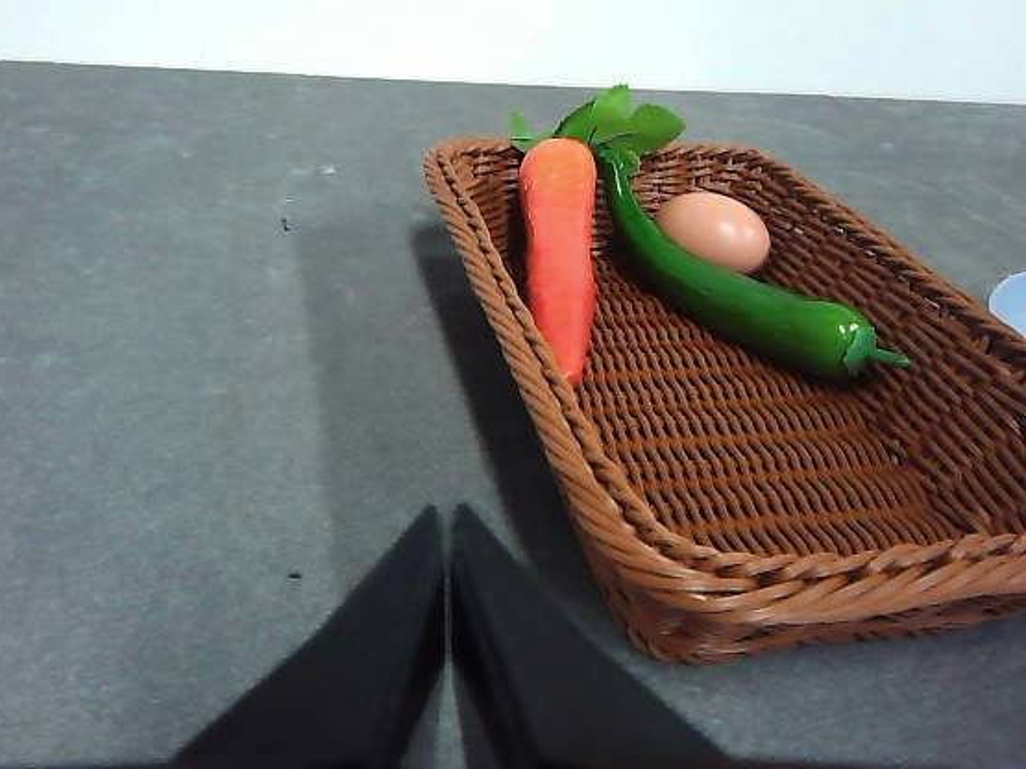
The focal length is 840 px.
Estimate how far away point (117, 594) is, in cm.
25.7
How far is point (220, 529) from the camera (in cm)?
28.2
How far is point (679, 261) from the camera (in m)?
0.402
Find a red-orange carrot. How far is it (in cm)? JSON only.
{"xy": [561, 250], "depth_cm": 36.9}
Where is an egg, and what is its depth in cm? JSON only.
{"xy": [712, 230], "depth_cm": 41.5}
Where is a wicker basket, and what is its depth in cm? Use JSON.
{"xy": [712, 455], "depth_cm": 32.2}
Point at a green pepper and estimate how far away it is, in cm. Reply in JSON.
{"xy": [731, 298], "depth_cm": 37.8}
